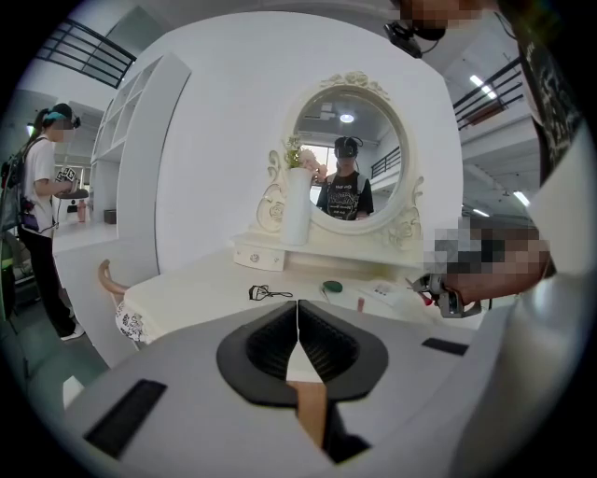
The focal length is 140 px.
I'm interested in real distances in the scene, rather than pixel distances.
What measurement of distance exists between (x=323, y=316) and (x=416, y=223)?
0.614 m

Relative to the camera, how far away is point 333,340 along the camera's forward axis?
67 millimetres

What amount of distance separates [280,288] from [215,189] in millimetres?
516

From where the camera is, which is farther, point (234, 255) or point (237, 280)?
point (234, 255)

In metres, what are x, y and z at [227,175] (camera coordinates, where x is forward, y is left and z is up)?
(0.544, 0.302, 0.264)

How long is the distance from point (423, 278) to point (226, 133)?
2.878 ft

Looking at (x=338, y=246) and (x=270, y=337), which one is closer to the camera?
(x=270, y=337)

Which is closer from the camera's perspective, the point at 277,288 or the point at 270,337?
the point at 270,337

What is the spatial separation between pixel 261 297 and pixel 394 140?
73.9 centimetres

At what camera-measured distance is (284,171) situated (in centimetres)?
47.0

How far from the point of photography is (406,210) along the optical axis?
1.533 ft

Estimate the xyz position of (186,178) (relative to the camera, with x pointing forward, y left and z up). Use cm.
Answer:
(57.8, 56.4, 29.2)

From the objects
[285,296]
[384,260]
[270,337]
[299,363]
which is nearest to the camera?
[270,337]

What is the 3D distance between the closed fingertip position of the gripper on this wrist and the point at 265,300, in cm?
21.1

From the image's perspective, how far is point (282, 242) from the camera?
17.49 inches

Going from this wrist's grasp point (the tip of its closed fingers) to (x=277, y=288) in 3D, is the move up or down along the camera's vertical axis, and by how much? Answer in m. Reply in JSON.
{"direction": "down", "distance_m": 0.080}

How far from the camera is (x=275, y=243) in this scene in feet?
1.430

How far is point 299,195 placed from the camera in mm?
423

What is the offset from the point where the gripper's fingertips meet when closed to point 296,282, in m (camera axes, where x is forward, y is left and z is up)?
(0.277, 0.011, -0.078)

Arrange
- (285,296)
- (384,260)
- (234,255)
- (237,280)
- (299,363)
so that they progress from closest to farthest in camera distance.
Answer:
(299,363) → (285,296) → (237,280) → (384,260) → (234,255)

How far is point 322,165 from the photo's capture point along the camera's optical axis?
440 mm

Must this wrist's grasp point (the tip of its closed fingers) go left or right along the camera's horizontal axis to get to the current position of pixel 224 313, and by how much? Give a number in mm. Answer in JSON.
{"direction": "left", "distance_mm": 143}

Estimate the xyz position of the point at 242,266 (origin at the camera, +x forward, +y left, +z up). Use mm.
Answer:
(435, 176, -99)

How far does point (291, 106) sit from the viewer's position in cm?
44.0

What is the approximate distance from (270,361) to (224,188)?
0.638 meters

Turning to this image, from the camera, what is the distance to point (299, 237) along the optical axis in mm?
441

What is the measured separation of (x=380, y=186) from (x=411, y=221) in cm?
19.3
